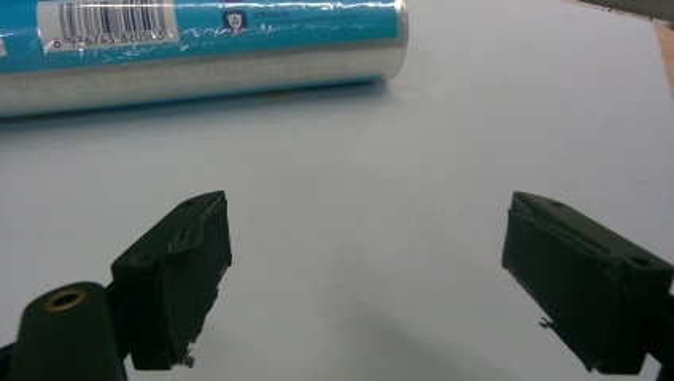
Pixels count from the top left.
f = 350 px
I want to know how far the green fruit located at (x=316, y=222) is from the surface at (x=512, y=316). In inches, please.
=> I can't spot any green fruit.
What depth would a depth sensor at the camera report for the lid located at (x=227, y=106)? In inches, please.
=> I can't see the lid here.
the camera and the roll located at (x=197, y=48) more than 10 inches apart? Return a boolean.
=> false
